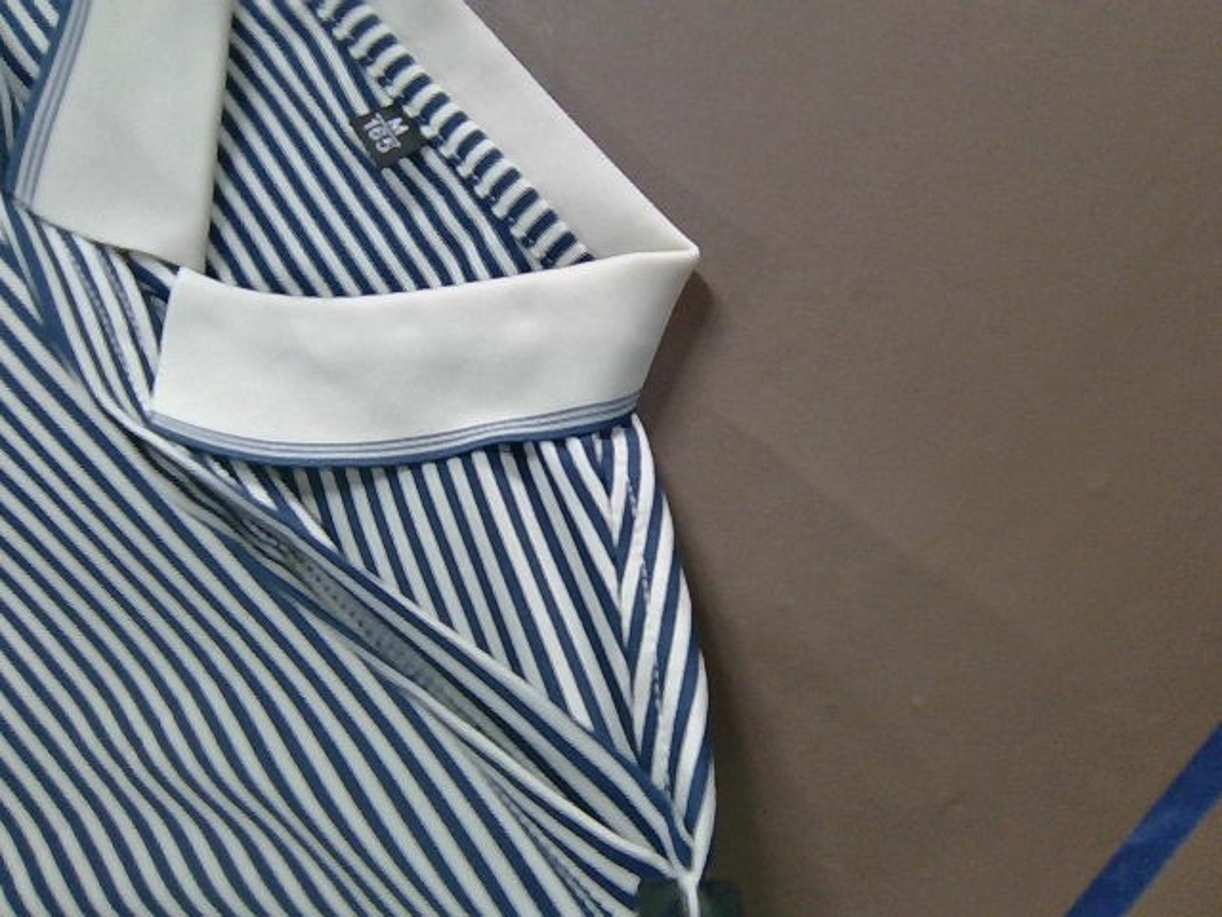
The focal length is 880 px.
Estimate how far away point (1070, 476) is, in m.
0.208
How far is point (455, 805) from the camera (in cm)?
20.3
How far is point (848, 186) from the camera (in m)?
0.218
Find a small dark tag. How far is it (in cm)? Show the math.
Pixel: (388, 134)
Endpoints: (376, 111), (404, 158)
Apparent size = √((404 − 376)² + (158 − 111)²) = 55 px
Actual size ≈ 1.5 cm
Distance = focal length × actual size ÷ apparent size = 880 × 1.5 ÷ 55 = 24.0 cm
